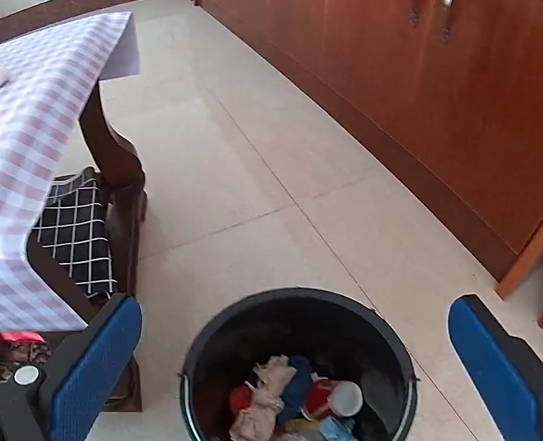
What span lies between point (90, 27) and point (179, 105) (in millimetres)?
687

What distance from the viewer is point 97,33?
48.6 cm

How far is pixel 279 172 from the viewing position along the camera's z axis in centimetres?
93.0

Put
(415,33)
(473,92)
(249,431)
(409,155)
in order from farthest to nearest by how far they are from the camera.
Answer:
(409,155), (415,33), (473,92), (249,431)

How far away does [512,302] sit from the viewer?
2.132ft

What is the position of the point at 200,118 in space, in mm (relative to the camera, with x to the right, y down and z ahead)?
(-225, -318, 1107)

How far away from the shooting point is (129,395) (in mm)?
474

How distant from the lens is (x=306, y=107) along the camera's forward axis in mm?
1148

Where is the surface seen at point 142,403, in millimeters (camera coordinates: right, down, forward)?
(-221, 312, 543)

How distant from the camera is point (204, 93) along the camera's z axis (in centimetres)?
121.7

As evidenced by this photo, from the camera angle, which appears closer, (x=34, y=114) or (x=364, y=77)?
(x=34, y=114)

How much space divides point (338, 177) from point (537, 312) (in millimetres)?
588

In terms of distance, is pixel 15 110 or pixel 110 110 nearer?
pixel 15 110

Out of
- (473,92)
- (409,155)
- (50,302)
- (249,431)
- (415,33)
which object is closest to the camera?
(50,302)

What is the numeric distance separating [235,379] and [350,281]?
322mm

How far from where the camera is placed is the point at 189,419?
1.040 ft

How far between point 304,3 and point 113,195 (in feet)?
2.541

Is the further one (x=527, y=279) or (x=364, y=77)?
(x=364, y=77)

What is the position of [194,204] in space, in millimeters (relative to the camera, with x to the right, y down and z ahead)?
(-183, -36, 855)

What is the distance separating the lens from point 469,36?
1.724ft

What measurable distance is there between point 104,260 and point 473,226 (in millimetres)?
736

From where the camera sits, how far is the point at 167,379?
577 mm

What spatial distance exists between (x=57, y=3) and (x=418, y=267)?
2.834m
